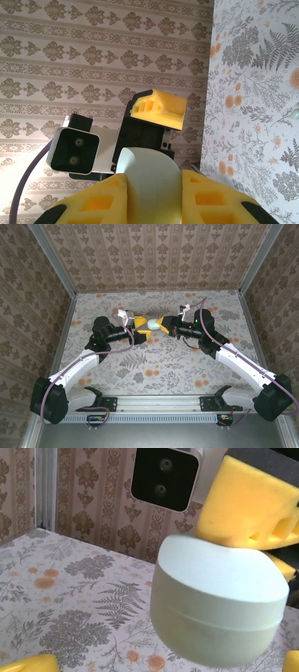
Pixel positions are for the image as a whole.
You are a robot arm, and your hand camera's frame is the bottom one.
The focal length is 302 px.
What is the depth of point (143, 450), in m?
0.19
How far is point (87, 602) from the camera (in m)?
0.58
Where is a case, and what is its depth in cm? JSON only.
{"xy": [220, 603], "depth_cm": 8.2}
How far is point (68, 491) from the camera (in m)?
0.83
